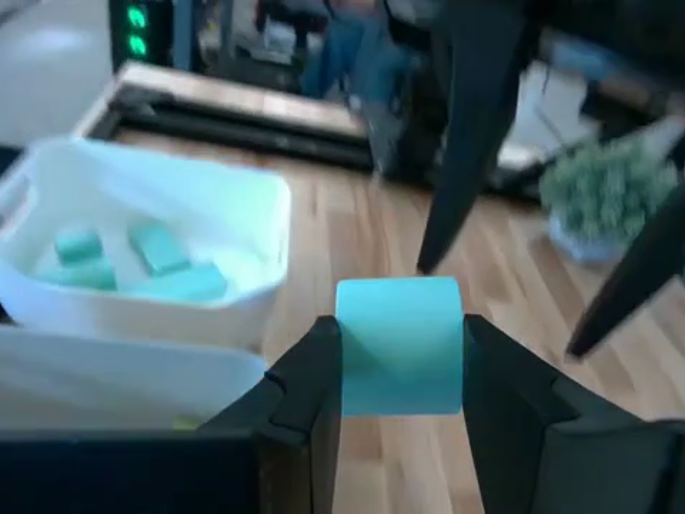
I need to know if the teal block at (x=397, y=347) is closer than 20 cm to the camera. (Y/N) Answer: Y
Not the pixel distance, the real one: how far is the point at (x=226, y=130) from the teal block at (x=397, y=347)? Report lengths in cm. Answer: 53.5
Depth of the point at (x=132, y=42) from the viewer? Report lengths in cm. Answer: 231.1
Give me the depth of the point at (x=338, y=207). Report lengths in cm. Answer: 54.5
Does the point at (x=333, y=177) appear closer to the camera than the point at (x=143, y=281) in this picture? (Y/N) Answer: N
